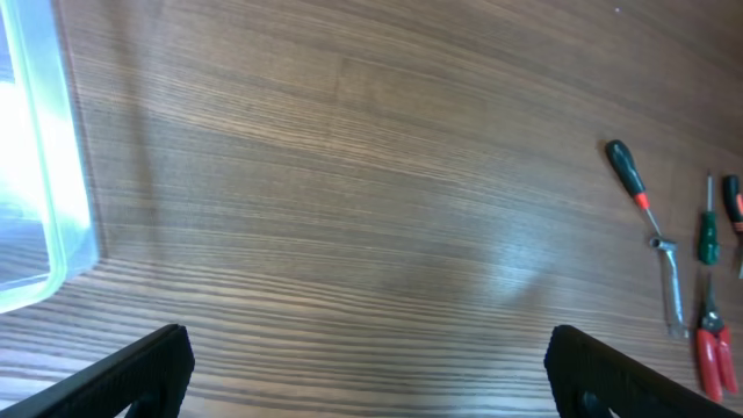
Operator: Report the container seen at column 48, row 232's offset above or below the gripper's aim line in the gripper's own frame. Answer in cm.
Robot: 7.1 cm down
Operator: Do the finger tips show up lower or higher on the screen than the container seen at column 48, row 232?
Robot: Lower
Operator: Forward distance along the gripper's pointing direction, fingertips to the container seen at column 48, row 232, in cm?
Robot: 18.1 cm
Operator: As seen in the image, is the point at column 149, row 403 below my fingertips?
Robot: Yes
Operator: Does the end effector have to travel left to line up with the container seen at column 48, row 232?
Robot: Yes
